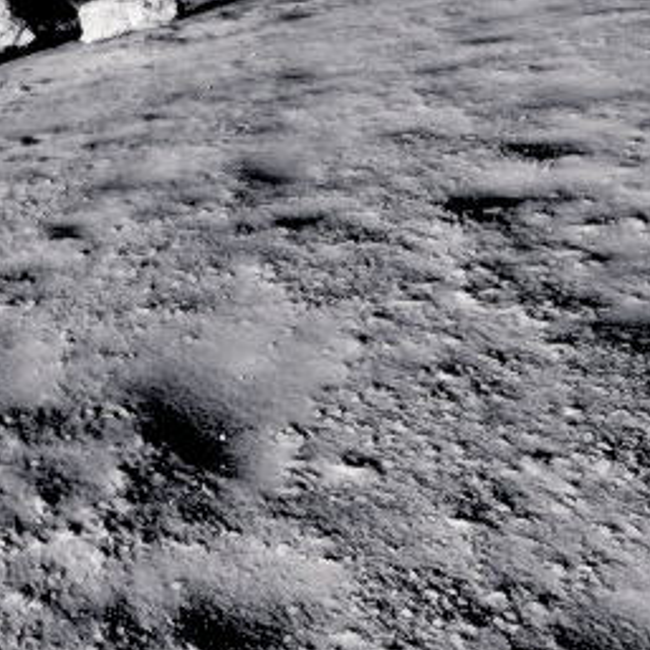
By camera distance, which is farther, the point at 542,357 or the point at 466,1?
the point at 466,1

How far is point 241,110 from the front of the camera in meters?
10.2

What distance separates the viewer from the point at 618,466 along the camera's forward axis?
3.63 meters

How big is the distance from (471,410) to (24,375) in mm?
2742

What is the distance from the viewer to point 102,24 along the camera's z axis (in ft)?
75.3

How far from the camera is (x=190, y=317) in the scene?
5.37 m

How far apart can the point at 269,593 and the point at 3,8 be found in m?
30.3

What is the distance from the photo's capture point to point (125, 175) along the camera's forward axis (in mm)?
8619

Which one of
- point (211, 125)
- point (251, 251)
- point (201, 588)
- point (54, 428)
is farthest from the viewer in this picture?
point (211, 125)

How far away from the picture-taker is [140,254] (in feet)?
21.4

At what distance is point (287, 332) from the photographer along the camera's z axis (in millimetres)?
5003

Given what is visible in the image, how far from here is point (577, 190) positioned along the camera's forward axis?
6182mm

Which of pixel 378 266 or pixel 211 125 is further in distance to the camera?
pixel 211 125

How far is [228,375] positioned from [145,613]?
1772 millimetres

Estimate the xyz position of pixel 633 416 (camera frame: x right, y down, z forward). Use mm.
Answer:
(1280, 412, 3921)

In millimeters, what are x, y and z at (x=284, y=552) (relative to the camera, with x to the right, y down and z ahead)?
(-182, 941, 3339)

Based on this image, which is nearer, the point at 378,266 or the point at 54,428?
the point at 54,428

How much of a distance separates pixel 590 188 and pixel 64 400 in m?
3.87

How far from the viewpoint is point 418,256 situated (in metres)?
5.68

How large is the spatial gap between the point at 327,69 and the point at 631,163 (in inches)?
223

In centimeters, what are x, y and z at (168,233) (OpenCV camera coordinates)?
(-136, -78, 683)

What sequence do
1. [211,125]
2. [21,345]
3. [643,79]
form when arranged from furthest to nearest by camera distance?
[211,125] → [643,79] → [21,345]

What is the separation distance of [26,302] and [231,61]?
333 inches
